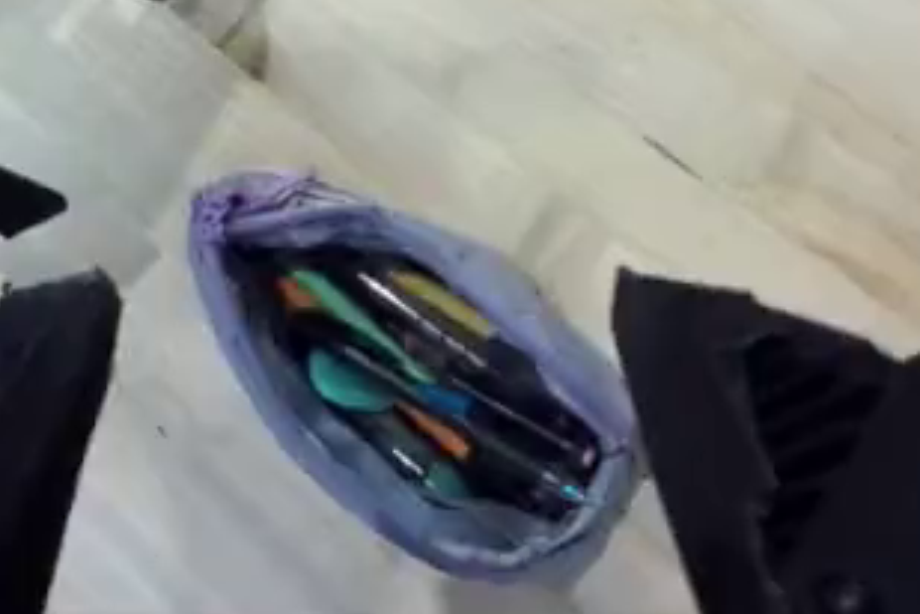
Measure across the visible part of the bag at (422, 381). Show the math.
Physical span ≈ 21.8 cm
Edge pixels: (221, 180), (598, 557)
Apparent span = √((598 - 221)² + (557 - 180)²) = 533 px
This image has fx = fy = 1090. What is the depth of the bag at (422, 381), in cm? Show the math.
Depth = focal length · physical span / apparent span = 1090 · 21.8 / 533 = 44.6 cm
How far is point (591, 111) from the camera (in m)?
0.494
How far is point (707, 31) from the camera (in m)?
0.490
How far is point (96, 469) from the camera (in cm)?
51.1
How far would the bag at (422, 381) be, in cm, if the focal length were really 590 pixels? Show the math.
Depth = focal length · physical span / apparent span = 590 · 21.8 / 533 = 24.1 cm
